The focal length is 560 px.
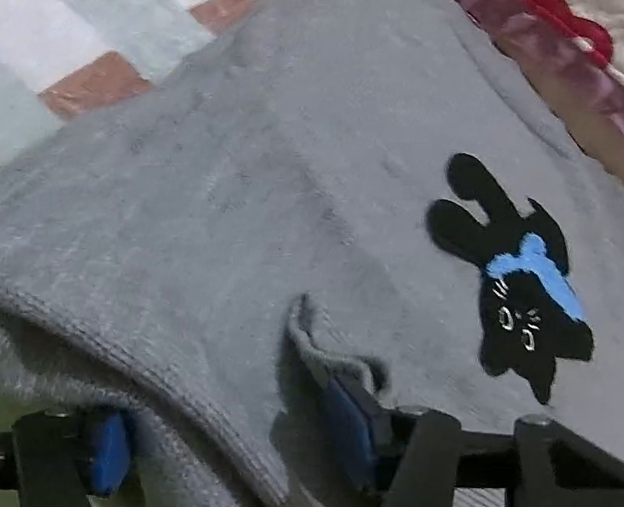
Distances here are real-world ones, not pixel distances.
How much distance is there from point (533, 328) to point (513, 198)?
0.355ft

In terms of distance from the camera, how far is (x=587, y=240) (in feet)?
1.626

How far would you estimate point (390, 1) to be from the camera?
42.6 centimetres

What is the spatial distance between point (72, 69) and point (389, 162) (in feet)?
0.605

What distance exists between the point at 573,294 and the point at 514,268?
0.094 m

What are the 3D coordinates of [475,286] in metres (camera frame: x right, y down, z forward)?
(0.100, 0.020, 0.331)

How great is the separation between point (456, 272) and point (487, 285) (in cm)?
3.0

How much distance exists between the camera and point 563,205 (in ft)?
1.597

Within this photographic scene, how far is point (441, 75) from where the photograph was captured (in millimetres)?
428

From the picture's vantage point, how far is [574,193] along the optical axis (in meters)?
0.522

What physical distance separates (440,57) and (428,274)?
0.740 feet

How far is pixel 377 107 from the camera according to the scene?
0.348m

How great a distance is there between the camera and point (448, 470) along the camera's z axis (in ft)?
0.274

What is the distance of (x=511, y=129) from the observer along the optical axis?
0.479 meters

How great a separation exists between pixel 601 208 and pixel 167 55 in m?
0.491

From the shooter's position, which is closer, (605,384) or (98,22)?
(98,22)

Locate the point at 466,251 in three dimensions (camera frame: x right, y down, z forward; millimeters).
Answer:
(95, -1, 338)

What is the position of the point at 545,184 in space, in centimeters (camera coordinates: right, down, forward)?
(21.3, -6.1, 47.6)

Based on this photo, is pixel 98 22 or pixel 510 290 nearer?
pixel 98 22

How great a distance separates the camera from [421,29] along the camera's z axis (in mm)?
440
